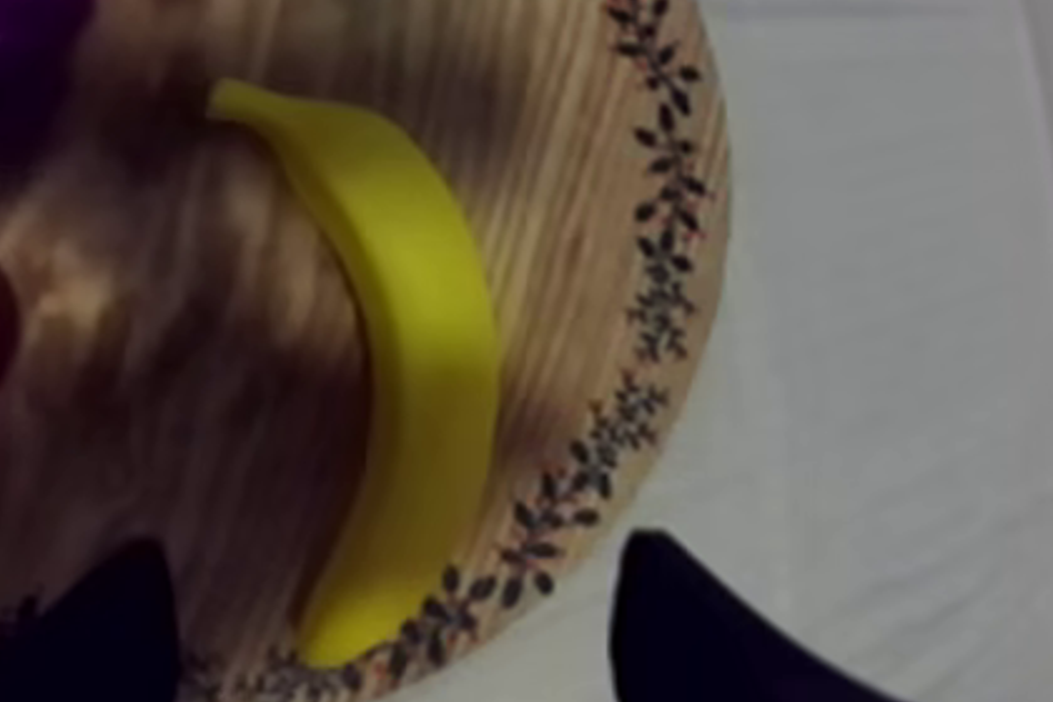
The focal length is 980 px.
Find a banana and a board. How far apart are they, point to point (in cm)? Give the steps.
Banana: pixel (409, 357), depth ≈ 22.4 cm
Board: pixel (166, 244), depth ≈ 23.7 cm
Gap across the image ≈ 6.8 cm
Depth gap = 23.7 - 22.4 = 1.3 cm
Total distance = sqrt(gap across the image^2 + depth gap^2) = sqrt(6.8^2 + 1.3^2) = 6.9 cm
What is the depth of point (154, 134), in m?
0.234
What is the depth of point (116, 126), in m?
0.231
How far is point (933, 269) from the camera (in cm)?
32.6
